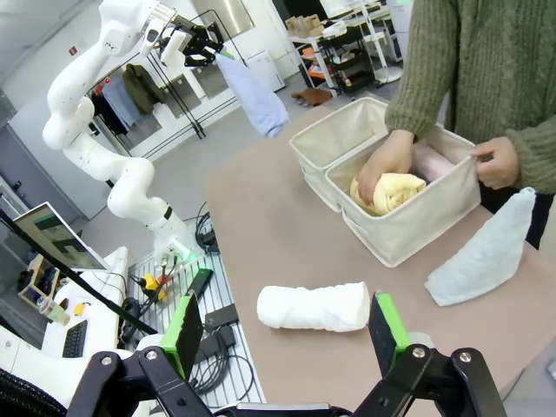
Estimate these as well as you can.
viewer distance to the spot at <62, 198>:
389.0 cm
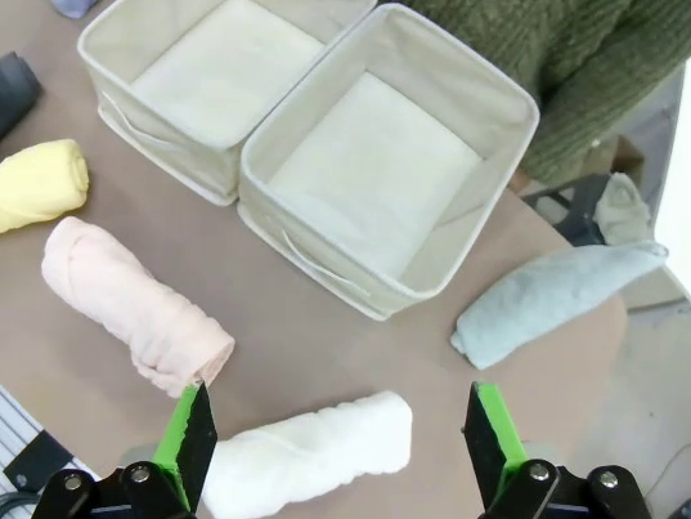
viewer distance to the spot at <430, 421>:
52.4 cm
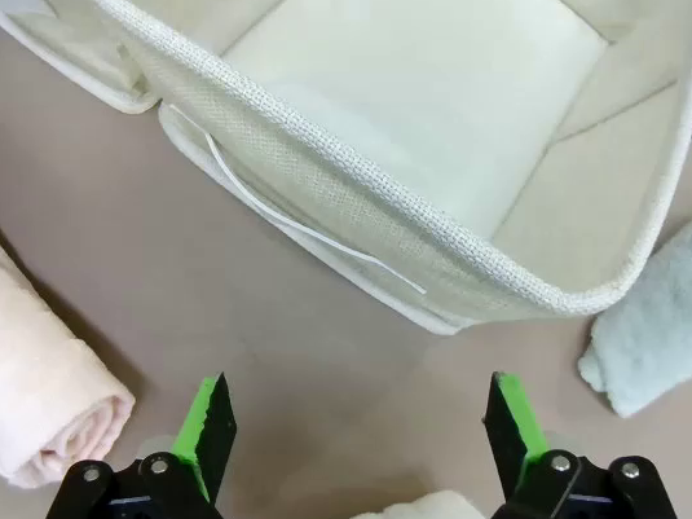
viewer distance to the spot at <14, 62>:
25.2 cm
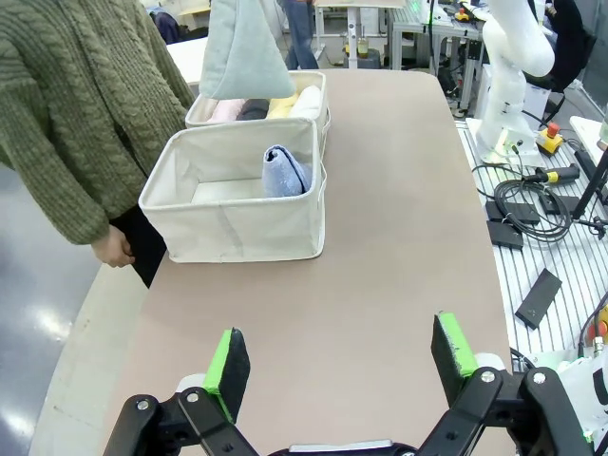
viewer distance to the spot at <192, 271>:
58.5 cm
